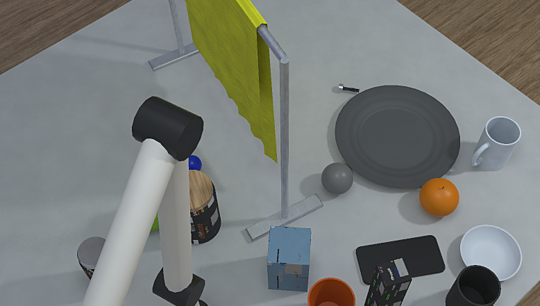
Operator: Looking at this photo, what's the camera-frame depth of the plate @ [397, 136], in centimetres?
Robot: Looks like 137 cm.
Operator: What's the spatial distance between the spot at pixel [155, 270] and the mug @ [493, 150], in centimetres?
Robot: About 70 cm.
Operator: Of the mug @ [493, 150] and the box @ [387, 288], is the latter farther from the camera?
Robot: no
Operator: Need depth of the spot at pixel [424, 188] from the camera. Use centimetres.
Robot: About 124 cm.
